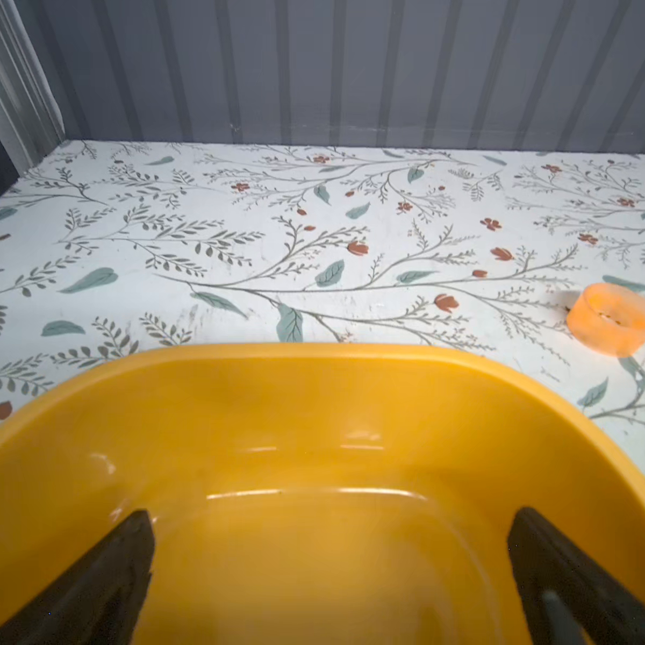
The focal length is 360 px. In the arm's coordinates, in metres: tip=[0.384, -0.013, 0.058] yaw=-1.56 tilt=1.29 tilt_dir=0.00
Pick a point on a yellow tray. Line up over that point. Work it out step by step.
Yellow tray: pixel (332, 475)
Where the gripper would land: (325, 579)
Error right in the picture ≈ 0.002 m
Error up in the picture ≈ 0.032 m
Picture right, in the arm's axes = (cos(yaw), sin(yaw)) = (cos(-1.56), sin(-1.56)) = (0.011, -1.000)
Picture up, in the arm's axes = (-sin(yaw), cos(yaw)) = (1.000, 0.011)
Move = error right × picture right + error up × picture up = 0.002 × (0.011, -1.000) + 0.032 × (1.000, 0.011) = (0.032, -0.002) m
Goal = tip + move = (0.384, -0.013) + (0.032, -0.002) = (0.416, -0.015) m
Distance to move = √(0.032² + (-0.002)²) = 0.032 m
Lined up before the move (within 0.02 m)? 0.032 ≥ 0.02, so no
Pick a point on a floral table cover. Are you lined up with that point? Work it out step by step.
Floral table cover: pixel (143, 247)
Where the gripper would land: (325, 579)
Error right in the picture ≈ -0.127 m
Error up in the picture ≈ 0.184 m
Picture right, in the arm's axes = (cos(yaw), sin(yaw)) = (cos(-1.56), sin(-1.56)) = (0.011, -1.000)
Picture up, in the arm's axes = (-sin(yaw), cos(yaw)) = (1.000, 0.011)
Move = error right × picture right + error up × picture up = -0.127 × (0.011, -1.000) + 0.184 × (1.000, 0.011) = (0.183, 0.129) m
Goal = tip + move = (0.384, -0.013) + (0.183, 0.129) = (0.567, 0.116) m
Distance to move = √(0.183² + 0.129²) = 0.224 m
Lined up (within 0.02 m)? 0.224 ≥ 0.02, so no
